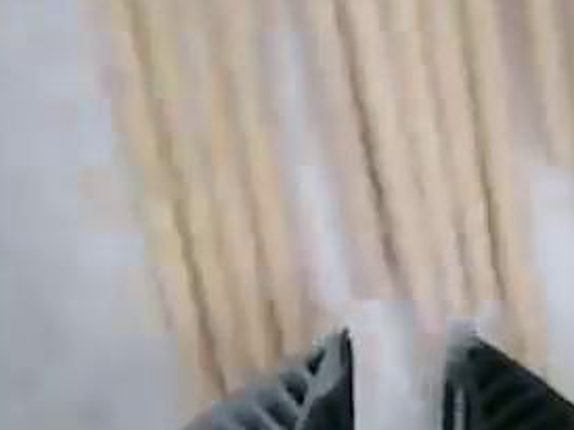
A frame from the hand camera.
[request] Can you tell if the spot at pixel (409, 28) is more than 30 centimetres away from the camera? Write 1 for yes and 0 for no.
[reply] 0
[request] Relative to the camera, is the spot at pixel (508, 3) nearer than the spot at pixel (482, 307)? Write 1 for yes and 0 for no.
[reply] 1
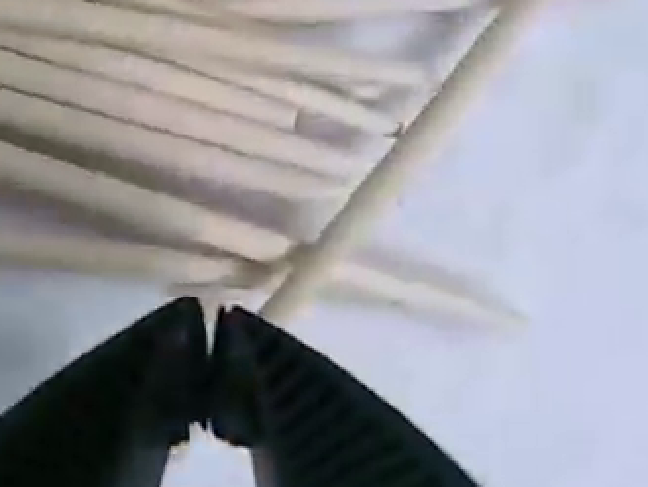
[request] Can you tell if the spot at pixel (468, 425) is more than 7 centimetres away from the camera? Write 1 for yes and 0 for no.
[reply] 1
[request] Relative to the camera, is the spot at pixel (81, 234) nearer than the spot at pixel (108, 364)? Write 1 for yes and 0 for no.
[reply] 0
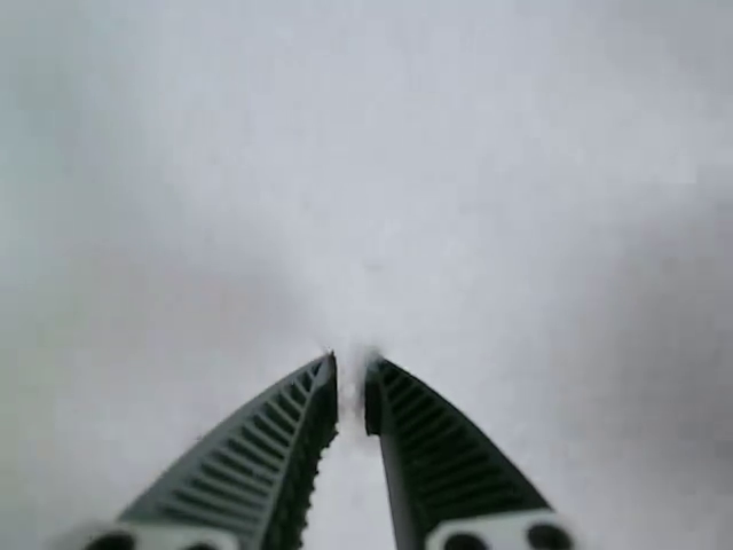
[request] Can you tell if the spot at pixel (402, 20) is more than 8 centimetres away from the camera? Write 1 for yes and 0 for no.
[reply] 1
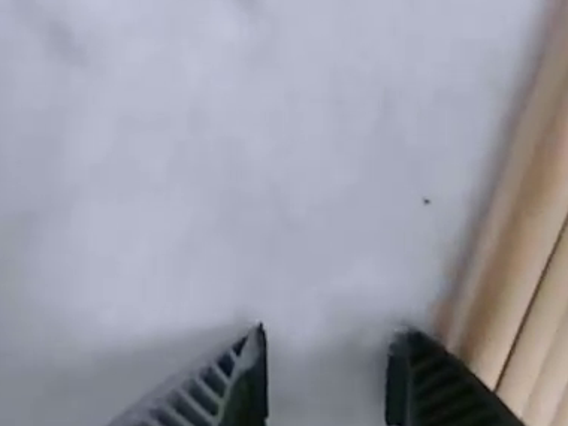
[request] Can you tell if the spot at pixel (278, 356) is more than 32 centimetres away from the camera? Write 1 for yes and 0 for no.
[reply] 0
